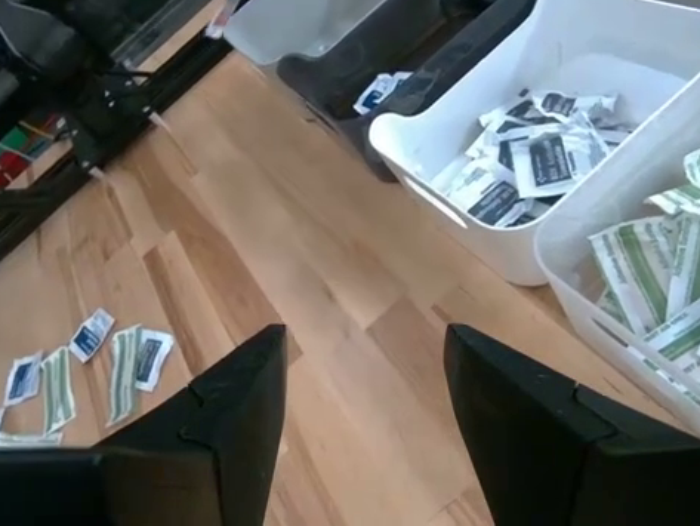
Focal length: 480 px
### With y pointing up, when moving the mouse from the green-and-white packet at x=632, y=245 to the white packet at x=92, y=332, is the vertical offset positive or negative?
Negative.

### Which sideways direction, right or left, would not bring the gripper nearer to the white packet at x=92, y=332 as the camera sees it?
Right.

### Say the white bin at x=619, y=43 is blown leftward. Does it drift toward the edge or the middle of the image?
The middle.

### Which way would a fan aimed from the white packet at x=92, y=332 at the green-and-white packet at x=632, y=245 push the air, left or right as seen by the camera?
Right.

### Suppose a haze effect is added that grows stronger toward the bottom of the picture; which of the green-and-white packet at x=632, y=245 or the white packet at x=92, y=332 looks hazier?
The white packet.

